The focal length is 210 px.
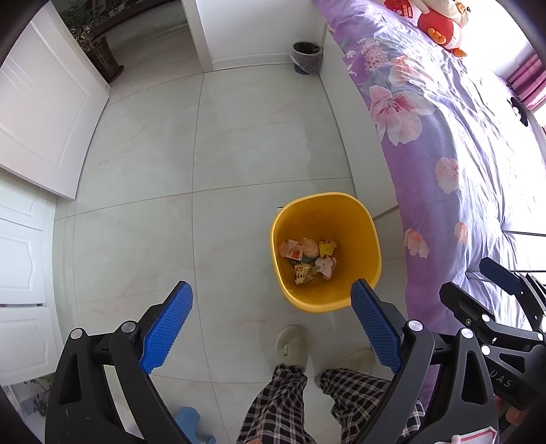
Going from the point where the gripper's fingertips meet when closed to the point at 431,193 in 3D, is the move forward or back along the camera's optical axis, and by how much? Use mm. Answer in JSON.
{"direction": "forward", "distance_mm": 198}

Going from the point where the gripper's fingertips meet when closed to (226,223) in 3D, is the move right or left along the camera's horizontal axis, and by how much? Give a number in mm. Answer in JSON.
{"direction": "left", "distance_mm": 173}

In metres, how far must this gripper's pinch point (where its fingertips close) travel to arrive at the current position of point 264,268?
0.622

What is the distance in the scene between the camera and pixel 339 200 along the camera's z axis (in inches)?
16.46

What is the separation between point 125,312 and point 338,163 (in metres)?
1.128

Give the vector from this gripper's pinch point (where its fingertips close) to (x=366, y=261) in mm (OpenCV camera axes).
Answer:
(207, 46, 292)

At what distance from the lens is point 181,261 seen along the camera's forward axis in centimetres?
74.3

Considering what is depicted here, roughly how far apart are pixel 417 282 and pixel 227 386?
76.9cm

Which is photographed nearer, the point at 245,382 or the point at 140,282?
the point at 245,382

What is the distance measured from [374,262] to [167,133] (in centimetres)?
100.9

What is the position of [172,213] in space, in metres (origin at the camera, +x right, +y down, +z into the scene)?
(-0.402, -0.046, 0.780)

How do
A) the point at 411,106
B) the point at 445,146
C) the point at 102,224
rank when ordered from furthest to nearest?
1. the point at 102,224
2. the point at 411,106
3. the point at 445,146

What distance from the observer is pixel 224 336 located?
688mm

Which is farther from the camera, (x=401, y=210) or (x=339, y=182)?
(x=339, y=182)

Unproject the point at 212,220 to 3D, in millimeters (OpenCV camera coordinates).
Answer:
(-226, -18, 775)

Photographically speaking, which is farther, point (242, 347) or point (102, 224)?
point (102, 224)

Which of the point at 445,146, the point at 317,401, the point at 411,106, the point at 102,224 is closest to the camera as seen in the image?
the point at 445,146

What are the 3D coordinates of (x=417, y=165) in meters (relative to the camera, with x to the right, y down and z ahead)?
(0.305, -0.124, 0.353)

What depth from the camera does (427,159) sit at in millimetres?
335

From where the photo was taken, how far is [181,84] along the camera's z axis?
0.933 m

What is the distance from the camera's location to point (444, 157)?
0.308m

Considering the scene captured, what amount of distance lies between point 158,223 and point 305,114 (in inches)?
32.02

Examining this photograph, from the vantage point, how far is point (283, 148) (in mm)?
837

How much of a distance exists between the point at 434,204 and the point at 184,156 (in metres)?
0.908

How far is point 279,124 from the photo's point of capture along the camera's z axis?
0.863 m

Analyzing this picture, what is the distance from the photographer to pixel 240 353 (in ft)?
2.213

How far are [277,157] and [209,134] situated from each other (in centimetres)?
33.1
